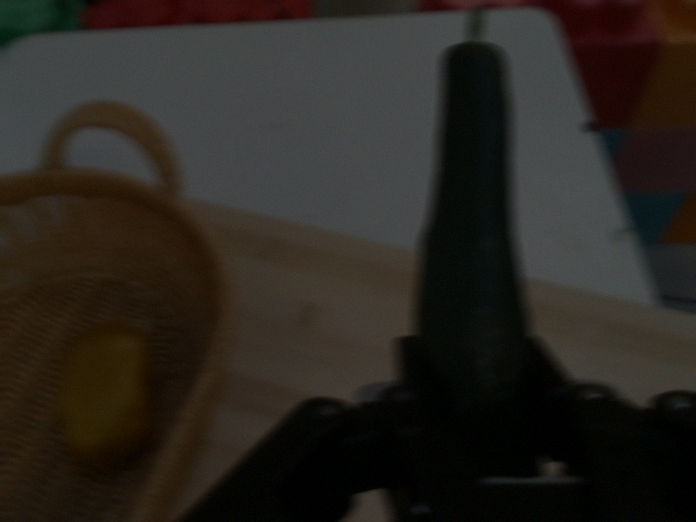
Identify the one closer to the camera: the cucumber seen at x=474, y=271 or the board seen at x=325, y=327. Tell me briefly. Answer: The cucumber.
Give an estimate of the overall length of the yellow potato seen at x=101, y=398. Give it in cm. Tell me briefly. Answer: Somewhere around 8.7 cm.
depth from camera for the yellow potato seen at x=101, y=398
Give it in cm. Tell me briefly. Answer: 38.4 cm.
